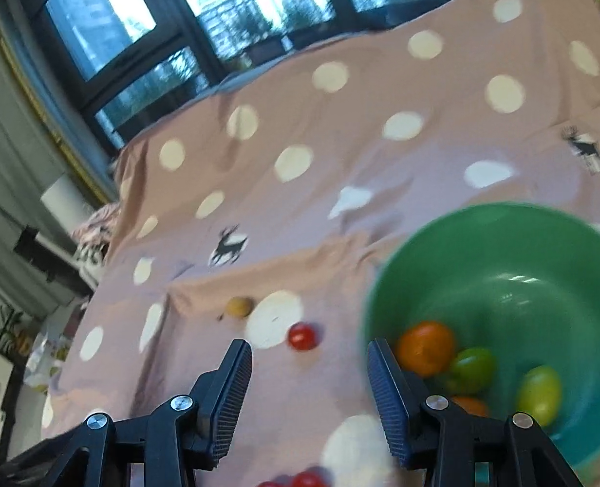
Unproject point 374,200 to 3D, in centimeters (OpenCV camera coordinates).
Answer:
(9.2, -5.4, 36.3)

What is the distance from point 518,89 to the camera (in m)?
0.35

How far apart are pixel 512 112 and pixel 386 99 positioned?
22.4cm

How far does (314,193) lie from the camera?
451 mm

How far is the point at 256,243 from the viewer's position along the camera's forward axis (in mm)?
428

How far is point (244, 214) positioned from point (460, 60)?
0.48 metres

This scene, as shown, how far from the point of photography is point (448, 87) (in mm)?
427

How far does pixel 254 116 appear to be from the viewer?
563 millimetres

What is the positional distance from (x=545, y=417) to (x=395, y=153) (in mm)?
401

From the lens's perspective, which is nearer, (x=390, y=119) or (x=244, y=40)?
(x=390, y=119)

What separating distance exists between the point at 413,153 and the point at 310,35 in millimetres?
972

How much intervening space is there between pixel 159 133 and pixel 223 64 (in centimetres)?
64.9

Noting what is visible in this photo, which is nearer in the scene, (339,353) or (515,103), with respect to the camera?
(339,353)

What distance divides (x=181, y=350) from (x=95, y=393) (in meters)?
0.19

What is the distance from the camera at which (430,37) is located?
0.43m

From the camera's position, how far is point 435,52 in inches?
16.89

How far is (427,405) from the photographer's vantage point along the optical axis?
0.222 feet

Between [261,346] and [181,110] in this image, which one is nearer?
[261,346]

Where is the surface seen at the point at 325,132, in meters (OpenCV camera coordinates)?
(0.043, -0.197, 0.505)

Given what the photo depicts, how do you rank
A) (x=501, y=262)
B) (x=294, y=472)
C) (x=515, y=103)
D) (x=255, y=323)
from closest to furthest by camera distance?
(x=294, y=472)
(x=501, y=262)
(x=255, y=323)
(x=515, y=103)

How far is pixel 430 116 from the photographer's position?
0.44m

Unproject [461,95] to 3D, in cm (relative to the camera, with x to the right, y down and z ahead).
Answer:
(27.0, -26.1, 41.6)

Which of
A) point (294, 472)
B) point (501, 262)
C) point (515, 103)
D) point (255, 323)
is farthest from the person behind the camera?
point (515, 103)
